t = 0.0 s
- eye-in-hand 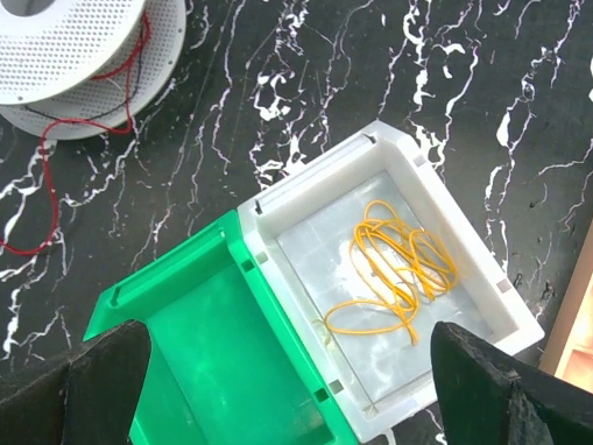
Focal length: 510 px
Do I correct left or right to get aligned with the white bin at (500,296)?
right
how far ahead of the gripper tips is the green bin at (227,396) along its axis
roughly 9.1 centimeters
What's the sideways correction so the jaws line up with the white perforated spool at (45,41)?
18.8 centimeters to the left
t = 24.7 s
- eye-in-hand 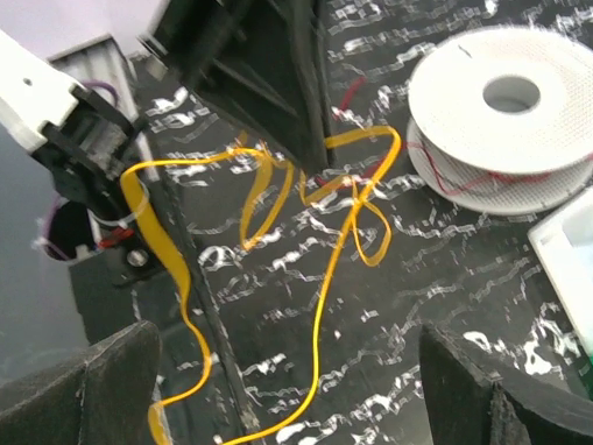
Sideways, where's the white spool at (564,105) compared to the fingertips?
25.2 centimeters to the right
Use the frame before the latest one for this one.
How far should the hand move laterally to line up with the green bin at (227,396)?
5.5 centimeters to the left
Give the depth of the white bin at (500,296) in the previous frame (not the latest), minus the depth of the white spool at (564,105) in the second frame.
-19.4 centimeters
